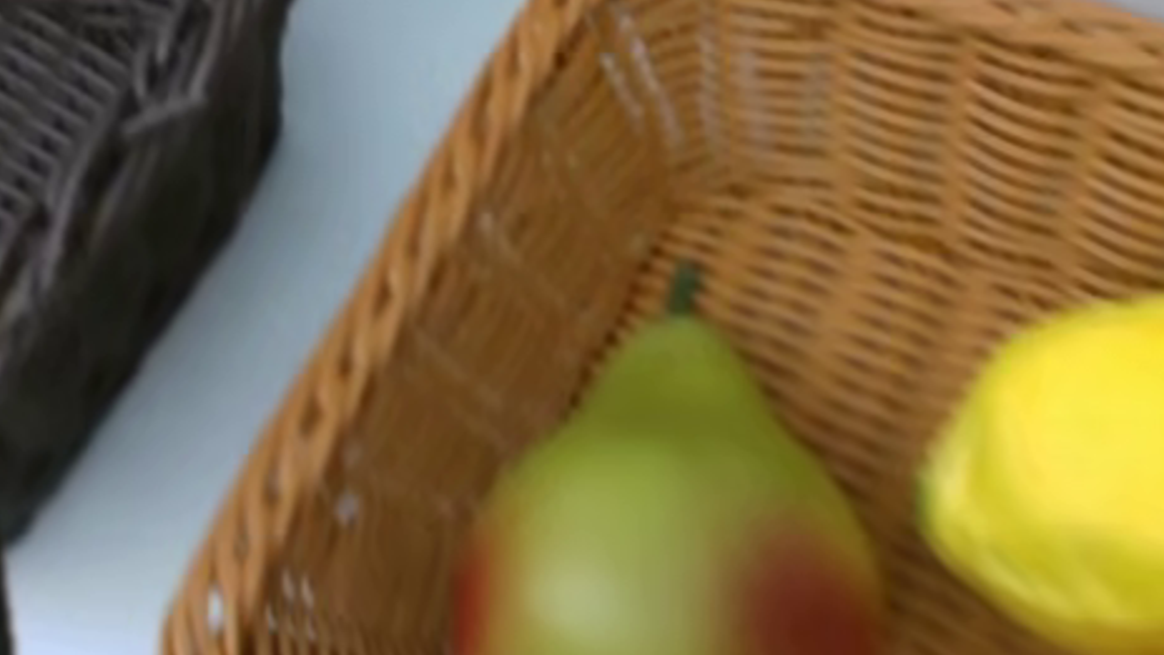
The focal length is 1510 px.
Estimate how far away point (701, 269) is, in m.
0.328
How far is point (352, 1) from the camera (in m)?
0.380
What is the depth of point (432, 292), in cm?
27.5
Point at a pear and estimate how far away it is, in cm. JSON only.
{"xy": [671, 553], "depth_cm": 22.6}
